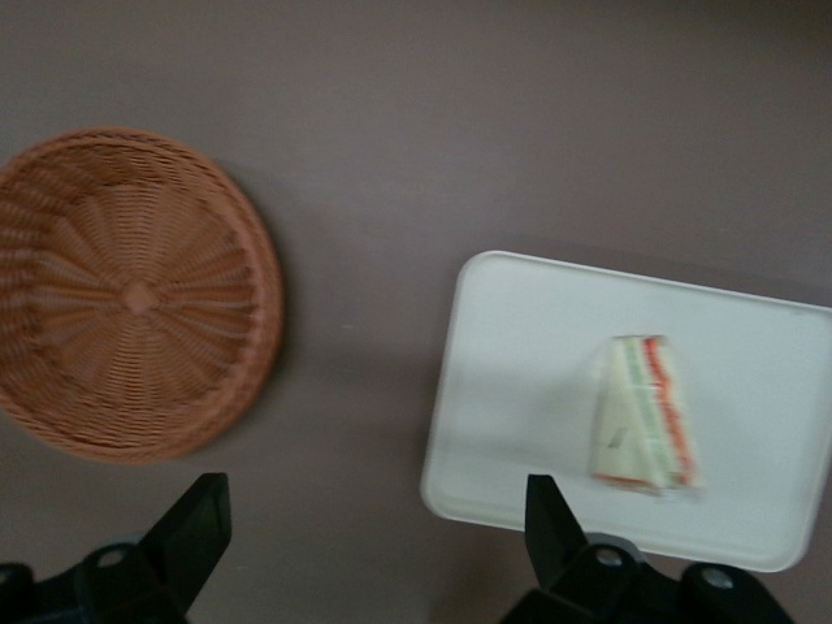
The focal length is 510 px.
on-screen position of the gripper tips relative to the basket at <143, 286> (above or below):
below
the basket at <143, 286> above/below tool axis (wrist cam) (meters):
up by 0.030
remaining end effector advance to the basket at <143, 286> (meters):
0.323
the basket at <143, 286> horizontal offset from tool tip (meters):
left by 0.248
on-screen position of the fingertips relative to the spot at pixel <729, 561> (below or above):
above
